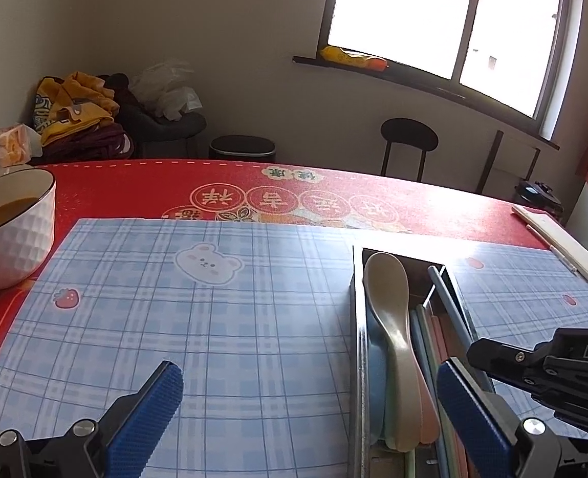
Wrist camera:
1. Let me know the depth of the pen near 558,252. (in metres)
0.438 metres
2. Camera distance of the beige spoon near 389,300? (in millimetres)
221 millimetres
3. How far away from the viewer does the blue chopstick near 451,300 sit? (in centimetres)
23.6 centimetres
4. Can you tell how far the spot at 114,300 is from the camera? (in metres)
0.229 metres
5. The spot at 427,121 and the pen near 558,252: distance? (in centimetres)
95.8 centimetres
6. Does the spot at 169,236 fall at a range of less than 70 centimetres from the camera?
yes
